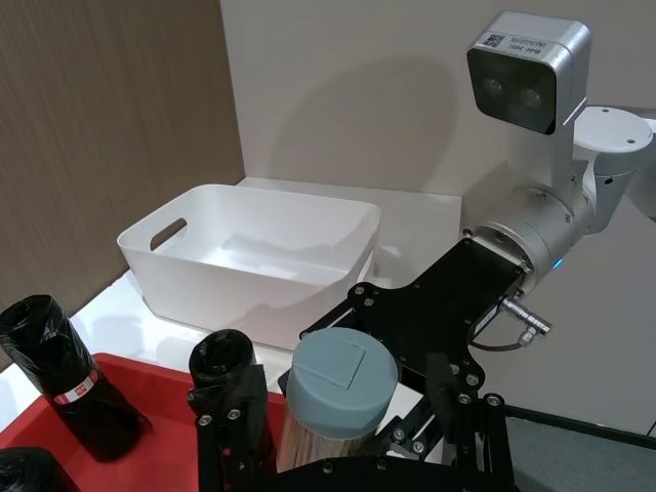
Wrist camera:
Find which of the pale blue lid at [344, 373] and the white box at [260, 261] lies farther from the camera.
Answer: the white box
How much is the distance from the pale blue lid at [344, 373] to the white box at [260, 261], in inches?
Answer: 19 inches
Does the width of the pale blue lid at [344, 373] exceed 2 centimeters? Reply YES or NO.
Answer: YES
